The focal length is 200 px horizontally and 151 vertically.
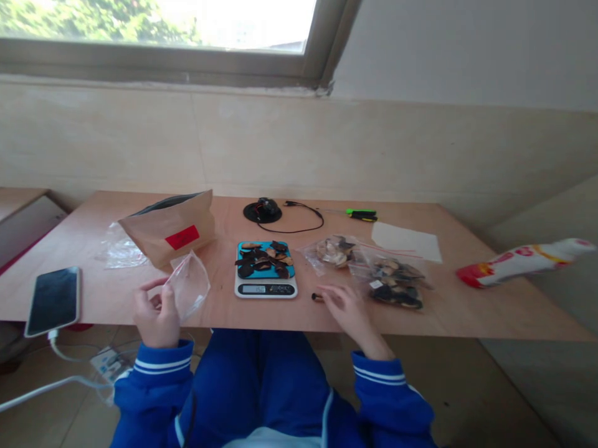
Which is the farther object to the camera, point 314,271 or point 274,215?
point 274,215

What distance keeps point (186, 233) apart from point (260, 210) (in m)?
0.28

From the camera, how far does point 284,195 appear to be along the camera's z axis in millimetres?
703

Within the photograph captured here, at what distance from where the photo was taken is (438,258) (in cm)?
62.5

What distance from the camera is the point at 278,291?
0.43 meters

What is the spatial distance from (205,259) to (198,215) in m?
0.18

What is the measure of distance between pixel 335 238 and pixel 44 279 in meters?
0.67

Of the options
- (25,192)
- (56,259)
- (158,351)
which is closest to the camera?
(158,351)

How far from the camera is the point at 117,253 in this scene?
39.3 cm

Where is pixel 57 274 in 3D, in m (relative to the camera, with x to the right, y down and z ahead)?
(-0.517, 0.146, 0.314)

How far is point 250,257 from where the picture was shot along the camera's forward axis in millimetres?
447

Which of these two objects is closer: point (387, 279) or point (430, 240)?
point (387, 279)

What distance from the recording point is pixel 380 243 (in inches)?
24.90

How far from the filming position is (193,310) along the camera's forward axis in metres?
0.27

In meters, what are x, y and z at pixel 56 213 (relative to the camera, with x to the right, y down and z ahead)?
(-0.884, -0.053, 0.538)

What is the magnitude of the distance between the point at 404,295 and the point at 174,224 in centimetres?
50.1

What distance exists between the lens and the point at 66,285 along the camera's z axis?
0.31 metres

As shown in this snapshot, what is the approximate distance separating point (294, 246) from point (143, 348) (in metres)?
0.40

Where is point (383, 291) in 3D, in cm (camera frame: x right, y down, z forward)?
(16.7, 18.6, 47.2)

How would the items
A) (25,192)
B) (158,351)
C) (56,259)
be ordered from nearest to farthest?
(158,351)
(56,259)
(25,192)

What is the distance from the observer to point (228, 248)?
49.4 centimetres

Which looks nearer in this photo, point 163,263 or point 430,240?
point 163,263

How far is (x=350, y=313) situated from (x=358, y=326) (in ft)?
0.08
